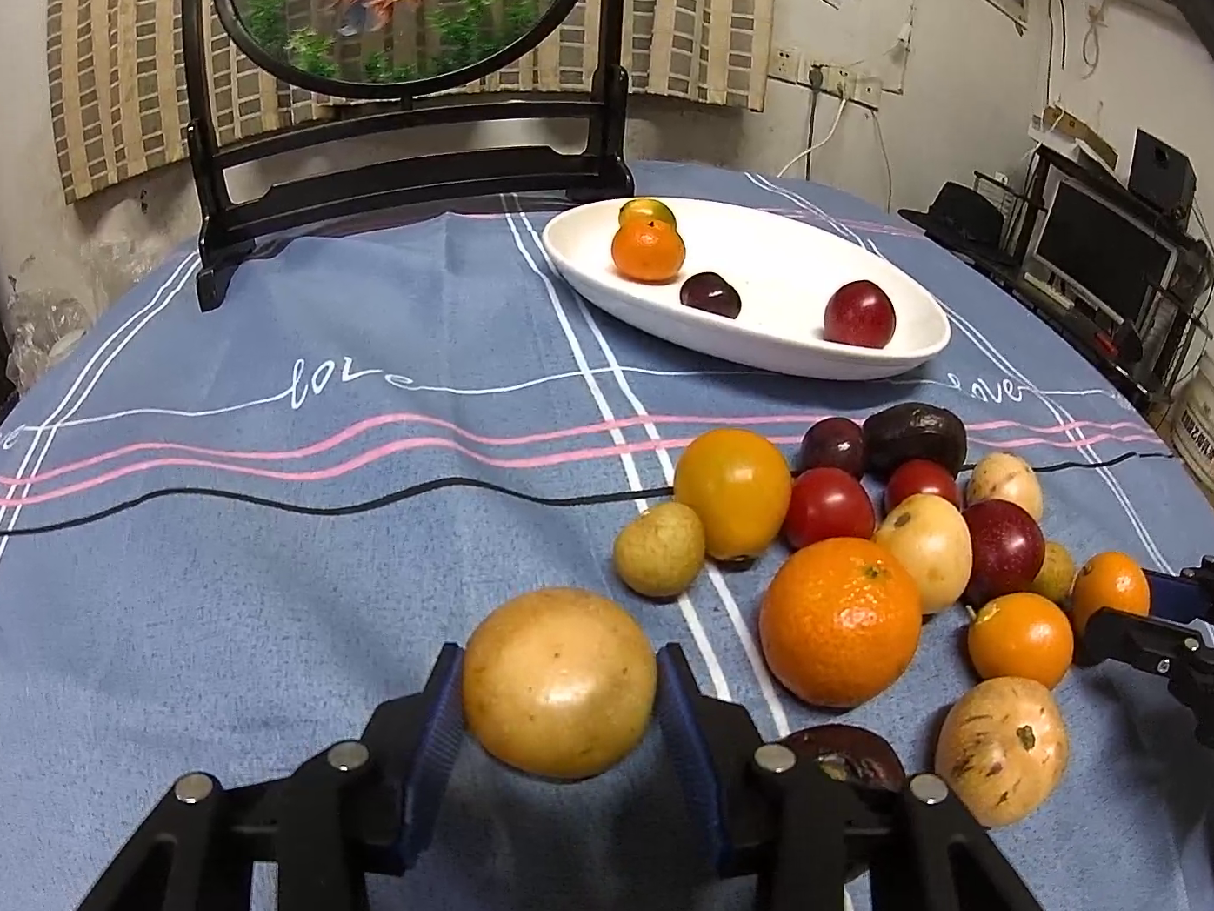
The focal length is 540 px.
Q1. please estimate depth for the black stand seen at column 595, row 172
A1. 39.4 centimeters

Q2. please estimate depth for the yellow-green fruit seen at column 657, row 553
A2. 14.3 centimeters

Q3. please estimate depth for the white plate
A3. 33.5 centimeters

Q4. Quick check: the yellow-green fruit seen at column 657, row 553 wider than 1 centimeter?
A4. Yes

